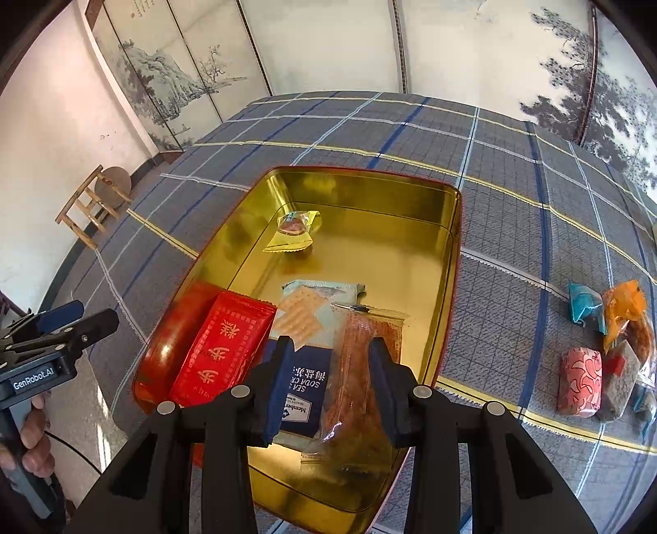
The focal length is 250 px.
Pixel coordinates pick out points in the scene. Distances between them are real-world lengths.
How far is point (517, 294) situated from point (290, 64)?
87.7 centimetres

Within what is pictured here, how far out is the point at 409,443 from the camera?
0.204ft

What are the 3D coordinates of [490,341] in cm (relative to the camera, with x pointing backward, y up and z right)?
(-15.0, -4.5, 11.5)

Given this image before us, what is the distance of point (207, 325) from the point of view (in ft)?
0.603

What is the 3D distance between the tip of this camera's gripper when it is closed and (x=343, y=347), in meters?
0.014

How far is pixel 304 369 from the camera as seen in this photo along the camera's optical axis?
150 mm

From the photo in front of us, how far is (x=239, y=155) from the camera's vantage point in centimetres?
36.8

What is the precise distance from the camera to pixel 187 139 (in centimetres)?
125.8

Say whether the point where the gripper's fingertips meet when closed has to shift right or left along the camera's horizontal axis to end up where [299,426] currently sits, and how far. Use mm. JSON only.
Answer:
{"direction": "left", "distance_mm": 19}

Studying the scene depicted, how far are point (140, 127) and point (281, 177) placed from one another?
10.206 feet

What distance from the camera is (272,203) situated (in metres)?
0.241

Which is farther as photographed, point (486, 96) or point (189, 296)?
point (486, 96)

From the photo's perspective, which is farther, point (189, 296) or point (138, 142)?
point (138, 142)

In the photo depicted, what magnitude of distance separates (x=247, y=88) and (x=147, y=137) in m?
2.328

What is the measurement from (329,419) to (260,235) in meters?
0.179

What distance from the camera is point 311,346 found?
15.8cm

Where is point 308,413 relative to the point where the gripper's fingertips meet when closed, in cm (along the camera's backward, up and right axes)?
(-0.5, -4.3, -1.3)

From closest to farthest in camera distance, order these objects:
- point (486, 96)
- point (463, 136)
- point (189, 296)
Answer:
point (189, 296) → point (463, 136) → point (486, 96)

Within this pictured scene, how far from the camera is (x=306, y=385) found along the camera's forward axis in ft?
0.473

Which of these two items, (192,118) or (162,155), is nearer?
(192,118)

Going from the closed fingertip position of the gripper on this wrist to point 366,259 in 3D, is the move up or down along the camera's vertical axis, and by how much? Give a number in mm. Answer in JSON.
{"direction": "up", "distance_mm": 52}

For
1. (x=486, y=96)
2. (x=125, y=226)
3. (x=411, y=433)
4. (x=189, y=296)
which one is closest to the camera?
(x=411, y=433)

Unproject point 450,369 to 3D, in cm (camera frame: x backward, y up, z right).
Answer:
(-14.8, -6.1, 8.1)

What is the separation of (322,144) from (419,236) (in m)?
0.216

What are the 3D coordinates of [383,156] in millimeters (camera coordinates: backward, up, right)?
(-284, 151, 67)

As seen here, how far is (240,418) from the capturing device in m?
0.068
